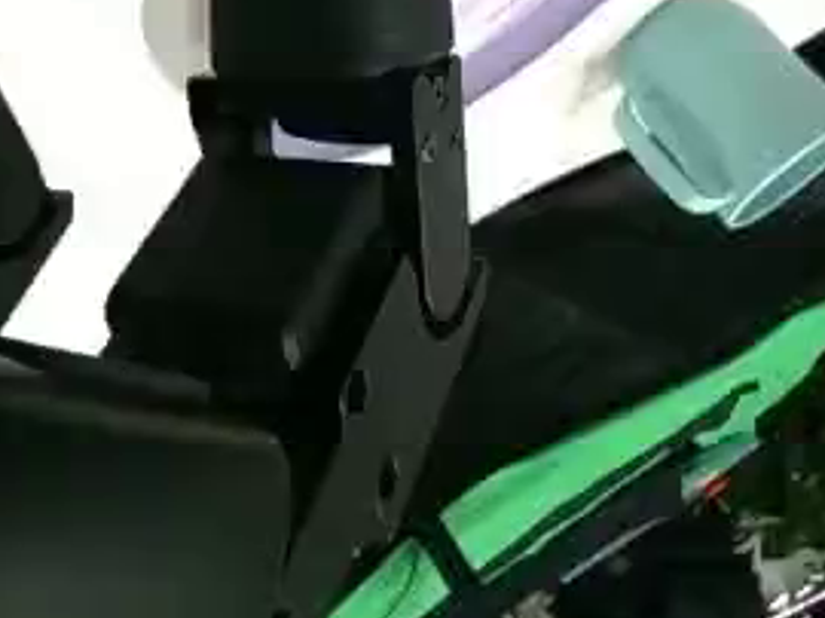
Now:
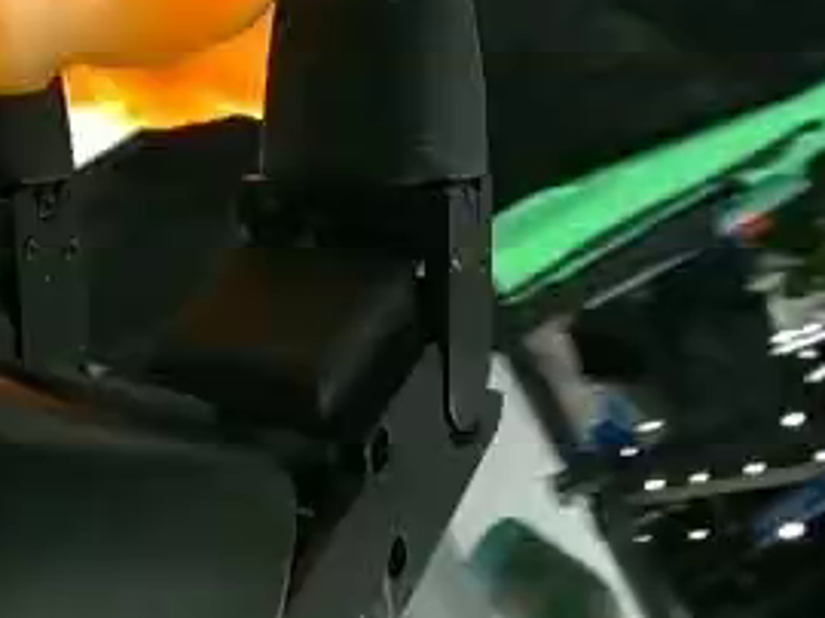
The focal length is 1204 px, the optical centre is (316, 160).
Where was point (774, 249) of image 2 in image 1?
[744, 509]
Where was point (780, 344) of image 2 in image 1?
[775, 611]
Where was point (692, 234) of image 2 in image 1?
[657, 498]
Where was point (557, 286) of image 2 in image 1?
[532, 561]
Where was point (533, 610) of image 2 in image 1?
out of view
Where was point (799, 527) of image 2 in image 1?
out of view
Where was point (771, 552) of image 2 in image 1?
out of view
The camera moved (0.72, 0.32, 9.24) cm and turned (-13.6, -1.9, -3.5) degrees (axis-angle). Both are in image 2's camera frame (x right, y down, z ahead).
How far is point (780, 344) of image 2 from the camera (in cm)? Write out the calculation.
Match in image 1: (775, 611)
Lens distortion: small
With the camera's turn undone = (775, 611) rotated by (13.6, 1.9, 3.5) degrees = (774, 337)
Parallax in y = 337 − 344 = -7 px, too small to triangulate
Estimated depth ≈ 413.5 cm
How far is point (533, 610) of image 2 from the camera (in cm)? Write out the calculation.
Match in image 1: out of view, so can't triangulate
Estimated depth ≈ 127.5 cm
